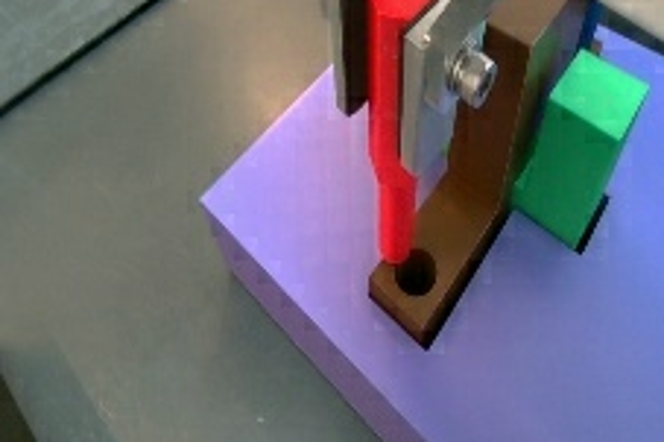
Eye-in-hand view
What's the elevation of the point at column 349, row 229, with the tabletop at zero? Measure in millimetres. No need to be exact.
Its height is 54mm.

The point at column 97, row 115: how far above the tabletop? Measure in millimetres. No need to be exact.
Its height is 0mm.

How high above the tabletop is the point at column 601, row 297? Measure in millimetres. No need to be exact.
It's 54mm up.

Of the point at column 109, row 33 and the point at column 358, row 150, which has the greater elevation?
The point at column 358, row 150 is higher.

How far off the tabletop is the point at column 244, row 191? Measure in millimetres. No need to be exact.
It's 54mm up.

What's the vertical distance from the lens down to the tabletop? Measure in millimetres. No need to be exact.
The camera is at 238mm.

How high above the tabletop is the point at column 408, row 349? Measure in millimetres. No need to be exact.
Its height is 54mm.

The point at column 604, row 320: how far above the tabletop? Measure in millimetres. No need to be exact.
It's 54mm up.

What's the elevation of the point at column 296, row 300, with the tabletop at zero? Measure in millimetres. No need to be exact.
Its height is 54mm.

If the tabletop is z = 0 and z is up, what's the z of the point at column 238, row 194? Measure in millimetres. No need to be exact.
It's 54mm up.

